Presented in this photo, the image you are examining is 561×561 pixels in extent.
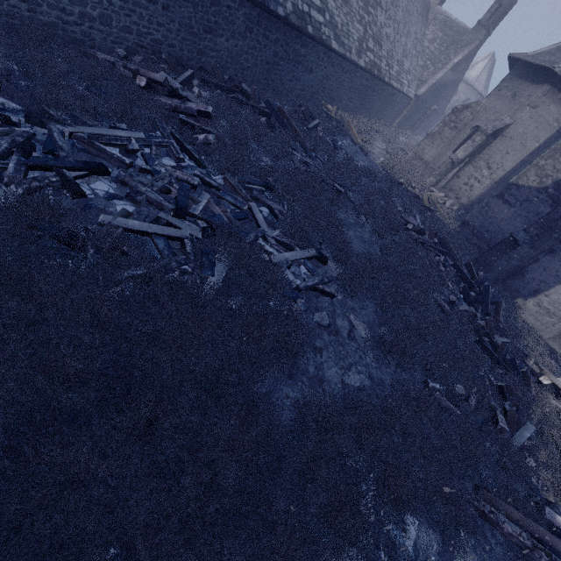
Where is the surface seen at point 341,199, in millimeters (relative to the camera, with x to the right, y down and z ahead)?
(1999, -2660, 9203)

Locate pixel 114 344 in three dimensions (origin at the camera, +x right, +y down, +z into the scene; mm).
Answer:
(-2062, 800, 3482)

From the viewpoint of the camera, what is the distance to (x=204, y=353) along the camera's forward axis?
362cm

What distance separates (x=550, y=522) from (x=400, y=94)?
26.5m

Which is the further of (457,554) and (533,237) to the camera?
(533,237)

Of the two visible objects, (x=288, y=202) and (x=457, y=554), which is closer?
(x=457, y=554)

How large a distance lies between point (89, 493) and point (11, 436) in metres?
0.83

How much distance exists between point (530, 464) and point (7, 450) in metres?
7.98

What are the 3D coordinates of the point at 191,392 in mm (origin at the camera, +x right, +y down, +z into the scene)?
(-1040, 1307, 3279)

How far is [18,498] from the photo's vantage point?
7.34 feet

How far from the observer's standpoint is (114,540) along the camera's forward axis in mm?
2322

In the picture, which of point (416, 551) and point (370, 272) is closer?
point (416, 551)

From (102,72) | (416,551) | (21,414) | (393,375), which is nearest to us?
(21,414)

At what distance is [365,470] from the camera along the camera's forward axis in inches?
150

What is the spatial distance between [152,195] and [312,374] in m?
4.26

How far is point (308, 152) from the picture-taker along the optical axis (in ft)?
35.2

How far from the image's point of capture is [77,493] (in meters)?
2.43

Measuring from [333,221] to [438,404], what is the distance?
5.06 m

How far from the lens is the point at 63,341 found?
2953mm

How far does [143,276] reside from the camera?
393 cm

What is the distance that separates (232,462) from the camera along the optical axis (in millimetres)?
3082

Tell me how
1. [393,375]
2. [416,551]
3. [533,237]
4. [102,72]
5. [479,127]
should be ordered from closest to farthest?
[416,551], [393,375], [102,72], [533,237], [479,127]

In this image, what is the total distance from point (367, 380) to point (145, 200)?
5.32m
